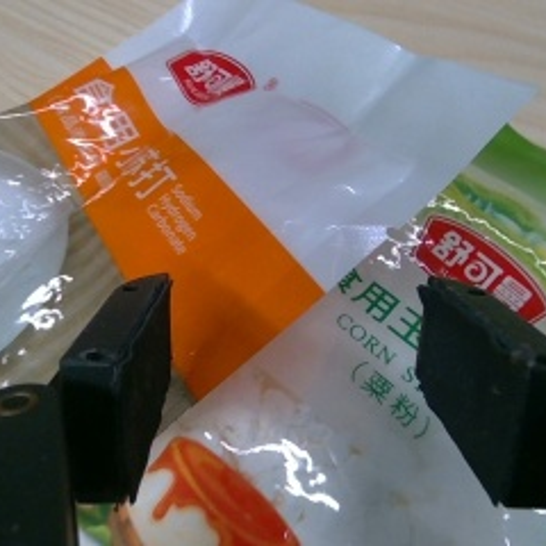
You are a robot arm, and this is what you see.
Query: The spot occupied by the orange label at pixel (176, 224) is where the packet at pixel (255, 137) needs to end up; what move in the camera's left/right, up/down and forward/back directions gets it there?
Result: 21 mm to the left / 27 mm down / 14 mm back
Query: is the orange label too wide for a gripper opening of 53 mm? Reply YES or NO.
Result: NO
